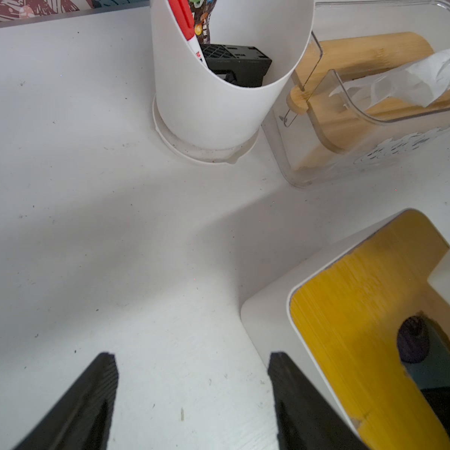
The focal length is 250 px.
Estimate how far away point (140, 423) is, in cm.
19.1
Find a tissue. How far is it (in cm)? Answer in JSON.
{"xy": [417, 81], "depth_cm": 17.1}
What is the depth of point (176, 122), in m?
0.229
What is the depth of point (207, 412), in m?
0.200
